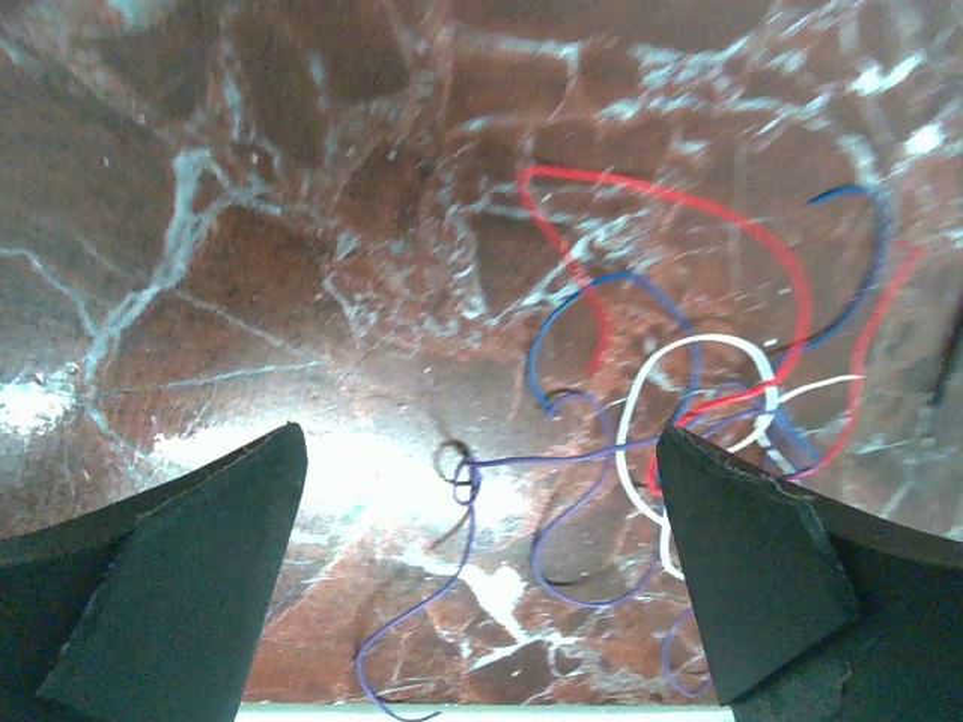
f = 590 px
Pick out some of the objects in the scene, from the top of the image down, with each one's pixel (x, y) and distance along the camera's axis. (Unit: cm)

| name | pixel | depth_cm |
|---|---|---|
| blue string | [882, 218] | 28.2 |
| red string | [905, 271] | 29.9 |
| blue string | [533, 381] | 23.2 |
| purple string | [467, 480] | 23.4 |
| blue string | [474, 482] | 23.6 |
| blue string | [551, 528] | 25.8 |

